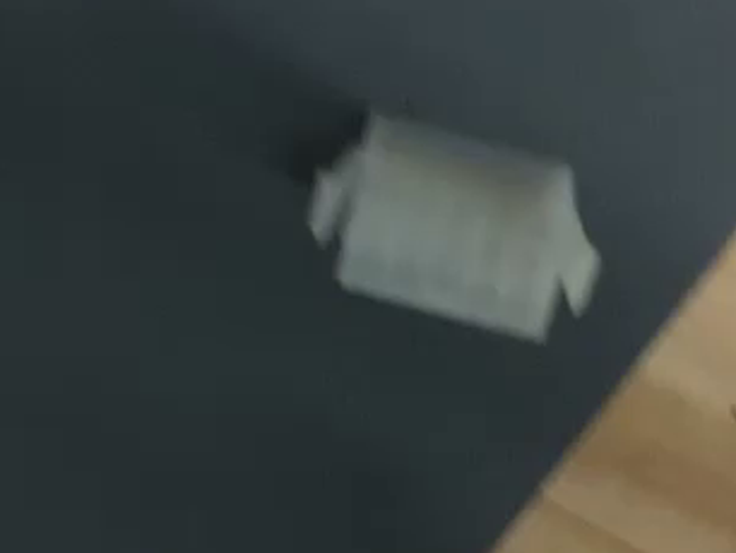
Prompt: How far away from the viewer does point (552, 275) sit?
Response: About 16.0 centimeters

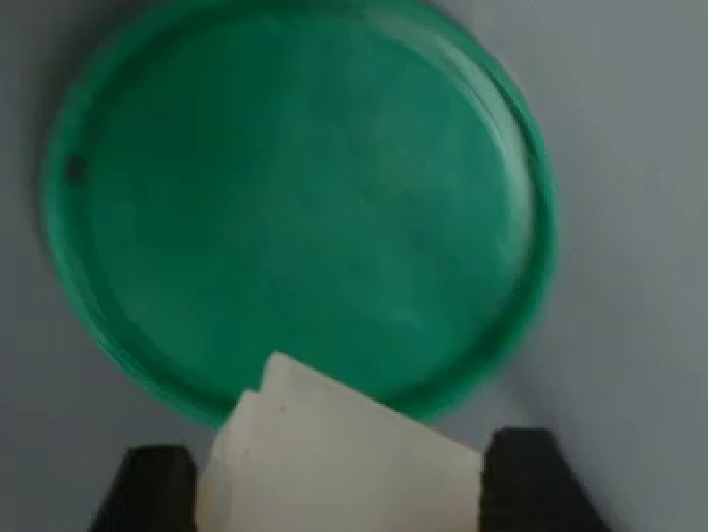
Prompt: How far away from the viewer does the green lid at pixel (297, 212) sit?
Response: About 22.1 centimeters

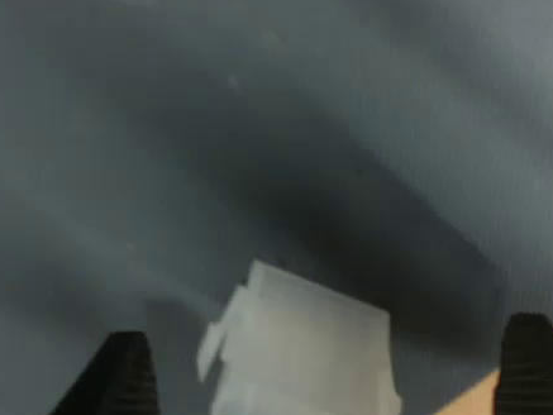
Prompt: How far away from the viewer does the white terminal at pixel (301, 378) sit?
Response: About 12.0 centimeters

